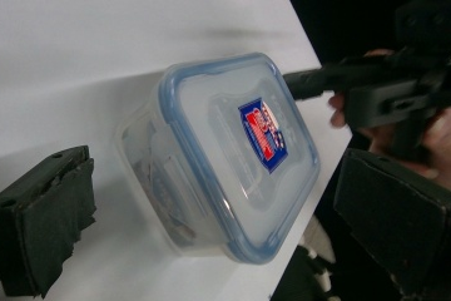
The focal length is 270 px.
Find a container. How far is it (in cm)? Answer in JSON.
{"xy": [217, 149], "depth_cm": 11.6}
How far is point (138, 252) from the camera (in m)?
0.13
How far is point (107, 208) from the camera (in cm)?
12.5
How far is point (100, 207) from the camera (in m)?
0.12
